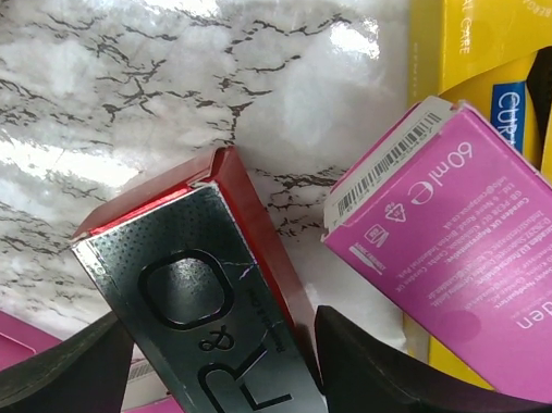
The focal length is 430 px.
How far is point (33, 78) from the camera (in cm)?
13.8
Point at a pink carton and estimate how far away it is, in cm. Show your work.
Location: (444, 218)
Edge pixels: (425, 329), (548, 185)
Size in the image = sqrt((548 - 425)**2 + (329 - 185)**2) = 189 px
True size ~ 3.7 cm
Distance = focal length * true size / size in the image = 430 * 3.7 / 189 = 8.4 cm
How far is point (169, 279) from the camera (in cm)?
11.4
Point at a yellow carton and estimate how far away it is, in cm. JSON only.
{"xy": [506, 55], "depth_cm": 9.3}
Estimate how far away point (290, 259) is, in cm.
15.9
